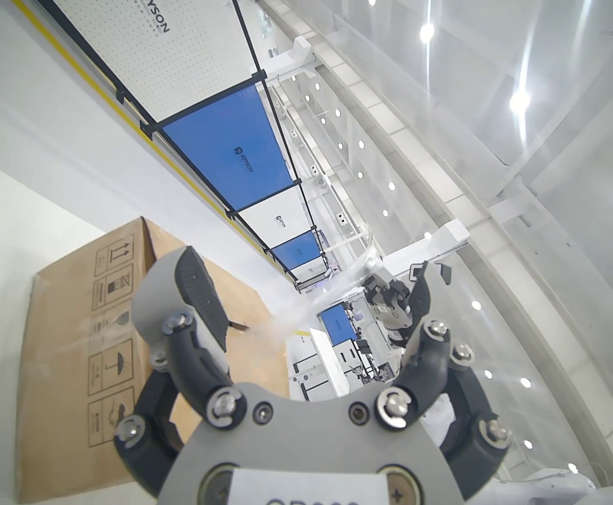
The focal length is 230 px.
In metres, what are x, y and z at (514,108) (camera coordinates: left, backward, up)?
(-5.393, -5.656, 3.874)

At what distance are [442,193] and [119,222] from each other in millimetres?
8687

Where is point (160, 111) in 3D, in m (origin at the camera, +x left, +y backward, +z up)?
(1.296, -1.857, 1.203)

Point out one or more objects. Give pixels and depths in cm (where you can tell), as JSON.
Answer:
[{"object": "box", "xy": [72, 335], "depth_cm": 20.4}, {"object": "tape", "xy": [326, 293]}]

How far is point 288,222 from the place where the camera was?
4.06 metres

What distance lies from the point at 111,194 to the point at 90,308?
4.778 ft

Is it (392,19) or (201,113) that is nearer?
(201,113)

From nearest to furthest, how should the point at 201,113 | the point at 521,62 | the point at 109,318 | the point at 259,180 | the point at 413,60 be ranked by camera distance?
the point at 109,318, the point at 201,113, the point at 259,180, the point at 521,62, the point at 413,60

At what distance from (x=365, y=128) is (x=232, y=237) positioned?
358.94 inches

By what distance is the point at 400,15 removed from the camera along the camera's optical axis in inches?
274.95

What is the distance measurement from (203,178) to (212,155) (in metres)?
0.34

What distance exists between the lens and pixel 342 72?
383.26 inches

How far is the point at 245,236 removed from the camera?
3.71 metres

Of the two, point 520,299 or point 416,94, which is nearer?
point 520,299

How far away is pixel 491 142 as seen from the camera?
265.21 inches

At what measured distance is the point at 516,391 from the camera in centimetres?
728.4

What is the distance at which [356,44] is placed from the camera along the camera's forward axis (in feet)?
30.12

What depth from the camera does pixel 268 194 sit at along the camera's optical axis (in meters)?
3.27
